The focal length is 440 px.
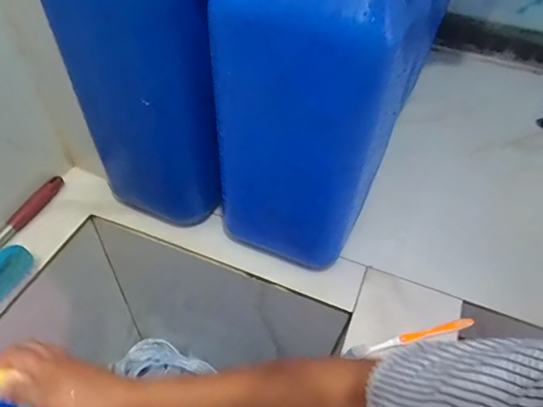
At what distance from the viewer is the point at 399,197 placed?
102.1cm

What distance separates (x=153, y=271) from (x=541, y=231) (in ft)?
2.768

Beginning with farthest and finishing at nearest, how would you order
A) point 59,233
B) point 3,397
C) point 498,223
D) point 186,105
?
point 498,223
point 59,233
point 186,105
point 3,397

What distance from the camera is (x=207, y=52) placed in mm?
414

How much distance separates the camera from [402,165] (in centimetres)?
94.7

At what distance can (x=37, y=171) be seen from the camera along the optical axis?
65.6 cm

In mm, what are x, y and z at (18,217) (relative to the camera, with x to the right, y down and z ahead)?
(-358, 20, 623)

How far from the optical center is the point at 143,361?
0.872 metres

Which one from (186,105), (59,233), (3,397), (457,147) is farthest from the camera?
(457,147)

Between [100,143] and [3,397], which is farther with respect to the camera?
[100,143]

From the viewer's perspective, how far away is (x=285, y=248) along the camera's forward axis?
577 millimetres

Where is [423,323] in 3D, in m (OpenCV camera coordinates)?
(0.198, 0.156, 0.572)

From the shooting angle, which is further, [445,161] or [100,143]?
[445,161]

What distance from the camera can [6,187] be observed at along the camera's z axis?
614 mm

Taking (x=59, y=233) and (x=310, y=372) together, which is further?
(x=59, y=233)

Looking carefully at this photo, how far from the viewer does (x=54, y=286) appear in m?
0.622

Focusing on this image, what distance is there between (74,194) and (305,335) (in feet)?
1.337

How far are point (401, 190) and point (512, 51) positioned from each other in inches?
14.48

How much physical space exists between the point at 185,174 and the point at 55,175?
0.253 meters

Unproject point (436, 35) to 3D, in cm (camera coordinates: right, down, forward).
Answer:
(33.3, -33.8, 88.8)

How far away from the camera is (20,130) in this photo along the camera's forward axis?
62.9 cm

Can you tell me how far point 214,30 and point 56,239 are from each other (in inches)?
15.67

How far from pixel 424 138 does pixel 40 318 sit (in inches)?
28.83
